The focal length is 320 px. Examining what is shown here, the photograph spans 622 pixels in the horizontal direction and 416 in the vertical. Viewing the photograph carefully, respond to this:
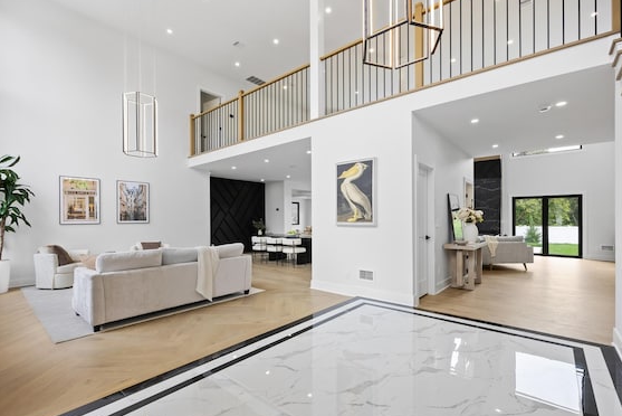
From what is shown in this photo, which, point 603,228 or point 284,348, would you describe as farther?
point 603,228

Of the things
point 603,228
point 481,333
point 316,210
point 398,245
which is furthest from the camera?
point 603,228

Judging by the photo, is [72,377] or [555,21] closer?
[72,377]

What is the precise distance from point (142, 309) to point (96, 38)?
20.4 feet

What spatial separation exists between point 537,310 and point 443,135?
3.03m

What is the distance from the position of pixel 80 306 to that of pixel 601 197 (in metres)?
12.2

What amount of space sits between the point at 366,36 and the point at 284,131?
143 inches

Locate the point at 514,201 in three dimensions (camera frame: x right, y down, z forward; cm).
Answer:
(666, -19, 1070)

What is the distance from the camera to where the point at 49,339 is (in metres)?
3.11

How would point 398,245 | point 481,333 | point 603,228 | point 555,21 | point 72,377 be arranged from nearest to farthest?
point 72,377 < point 481,333 < point 398,245 < point 555,21 < point 603,228

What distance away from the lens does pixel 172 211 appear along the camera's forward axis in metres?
7.95

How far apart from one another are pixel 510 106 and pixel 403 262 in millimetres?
2455

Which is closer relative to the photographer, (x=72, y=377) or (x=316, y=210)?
(x=72, y=377)

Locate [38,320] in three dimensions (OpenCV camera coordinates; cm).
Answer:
(-326, 134, 369)

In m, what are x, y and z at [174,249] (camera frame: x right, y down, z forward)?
(-1.79, 0.55, 4.11)

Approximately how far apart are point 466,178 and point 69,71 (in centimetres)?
863

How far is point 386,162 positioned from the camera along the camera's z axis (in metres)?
4.58

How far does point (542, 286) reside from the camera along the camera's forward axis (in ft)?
18.1

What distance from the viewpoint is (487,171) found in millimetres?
11029

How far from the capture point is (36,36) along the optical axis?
5912mm

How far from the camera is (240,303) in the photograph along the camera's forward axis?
4.40 metres

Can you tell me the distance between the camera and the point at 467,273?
5446 mm

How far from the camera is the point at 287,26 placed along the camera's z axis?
7.09m
